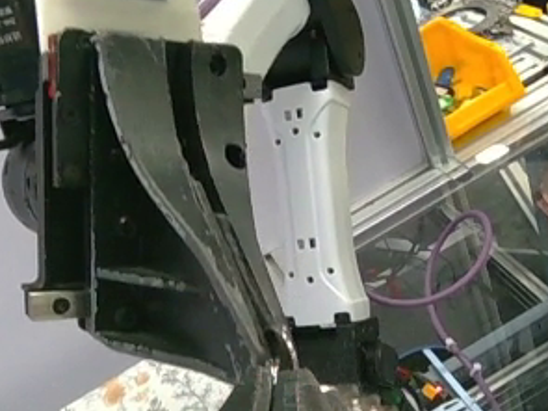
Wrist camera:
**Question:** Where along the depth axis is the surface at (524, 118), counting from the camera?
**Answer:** Approximately 94.5 cm.

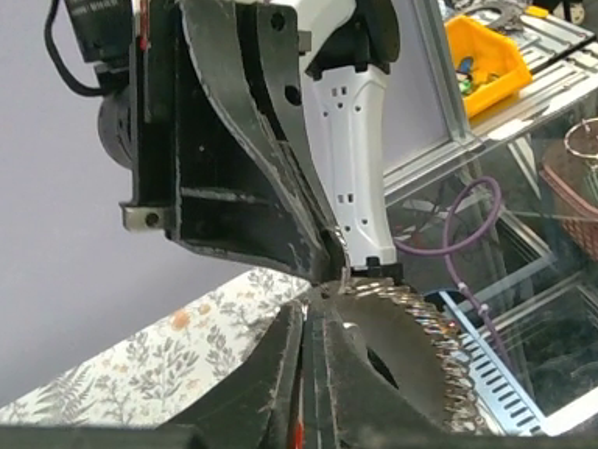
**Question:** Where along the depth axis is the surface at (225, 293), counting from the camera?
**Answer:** Approximately 87.6 cm.

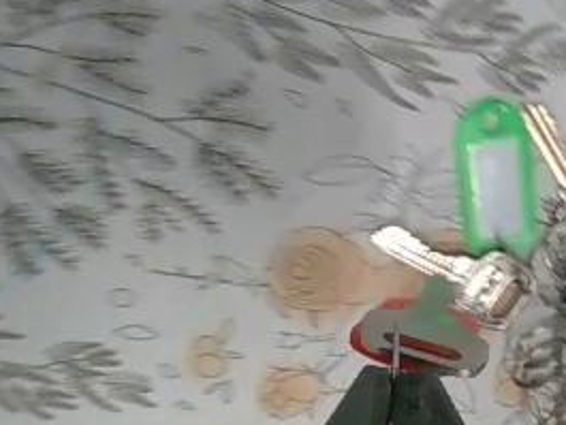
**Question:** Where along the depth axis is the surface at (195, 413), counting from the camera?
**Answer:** Approximately 25.3 cm.

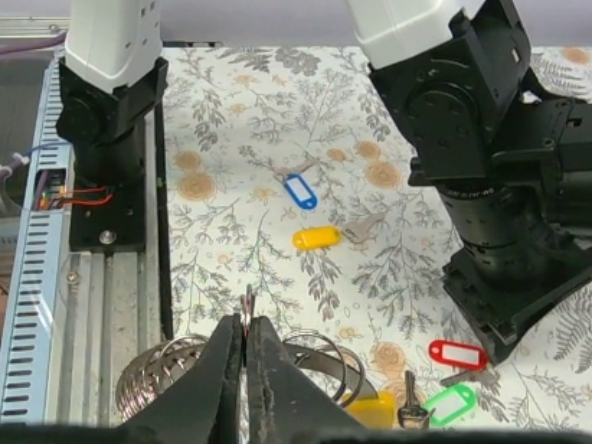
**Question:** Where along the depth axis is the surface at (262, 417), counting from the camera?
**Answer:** Approximately 8.1 cm.

